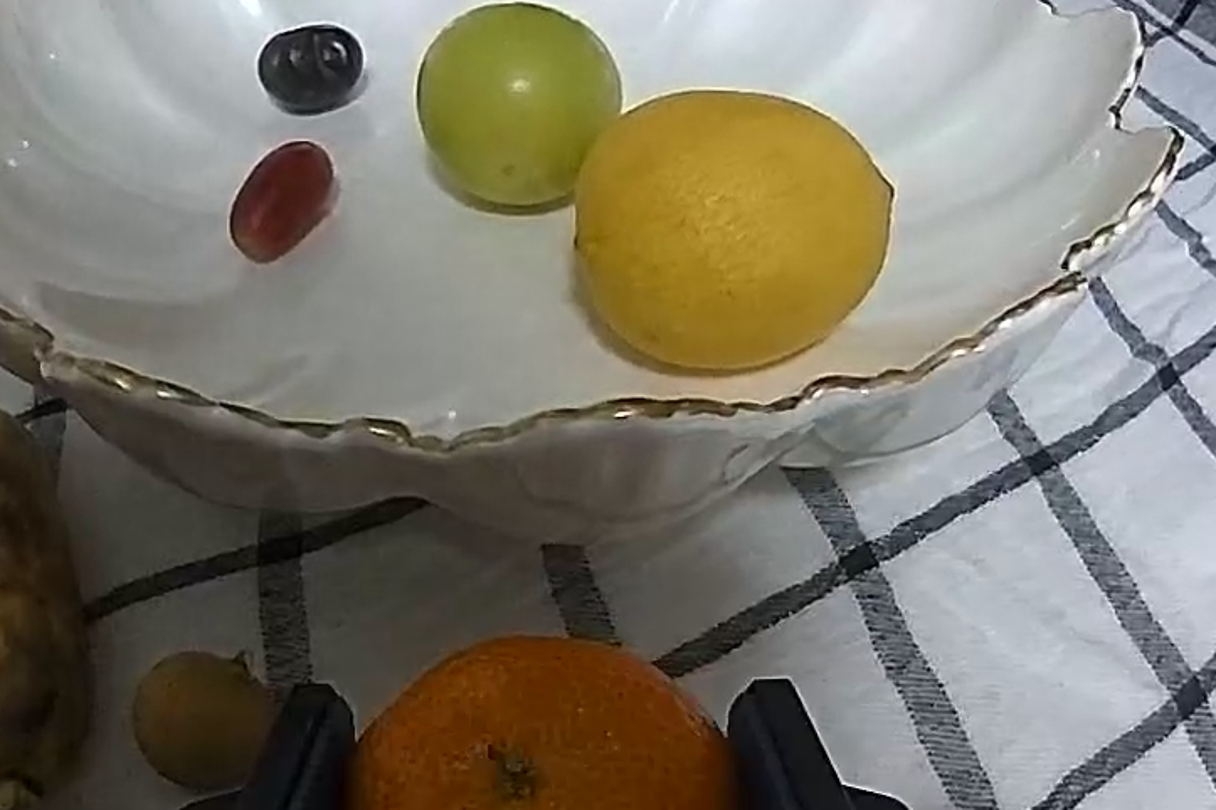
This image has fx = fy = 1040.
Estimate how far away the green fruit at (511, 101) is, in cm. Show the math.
Actual size ≈ 5.0 cm
Edges: (458, 197), (561, 12)
Size in pixels = √((561 − 458)² + (197 − 12)²) = 212 px
Depth = focal length × actual size / size in pixels = 1040 × 5.0 / 212 = 24.5 cm
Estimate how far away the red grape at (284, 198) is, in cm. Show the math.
Actual size ≈ 3.1 cm
Edges: (237, 246), (328, 154)
Size in pixels = √((328 − 237)² + (246 − 154)²) = 129 px
Depth = focal length × actual size / size in pixels = 1040 × 3.1 / 129 = 25.0 cm
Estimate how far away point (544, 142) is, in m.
0.227
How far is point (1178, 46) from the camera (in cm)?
33.8
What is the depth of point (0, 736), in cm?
14.0
